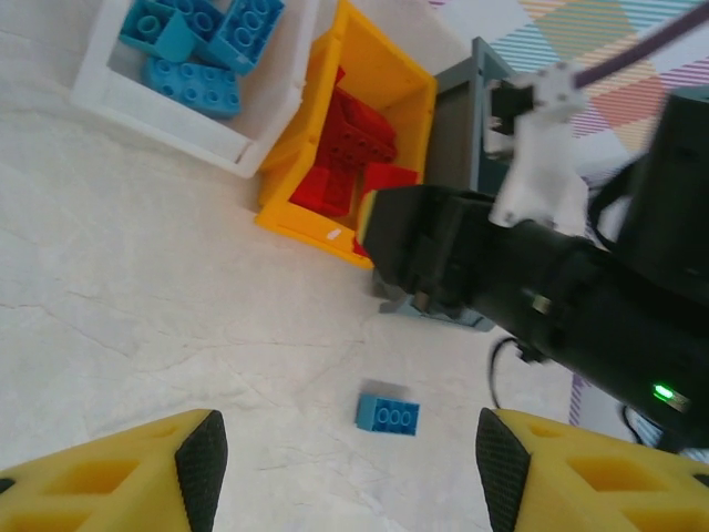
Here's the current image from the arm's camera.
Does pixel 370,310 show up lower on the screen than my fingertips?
No
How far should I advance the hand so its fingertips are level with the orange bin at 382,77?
356 millimeters
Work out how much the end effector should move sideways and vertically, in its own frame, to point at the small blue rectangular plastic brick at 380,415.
Right: 30 millimeters / down: 231 millimeters
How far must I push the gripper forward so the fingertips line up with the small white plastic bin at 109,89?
205 millimeters
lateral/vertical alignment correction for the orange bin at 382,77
Right: 31 millimeters / up: 55 millimeters
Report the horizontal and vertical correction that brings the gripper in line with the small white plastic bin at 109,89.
Left: 140 millimeters / up: 56 millimeters
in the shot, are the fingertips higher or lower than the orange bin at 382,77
Lower
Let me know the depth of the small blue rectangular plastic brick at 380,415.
408 millimeters
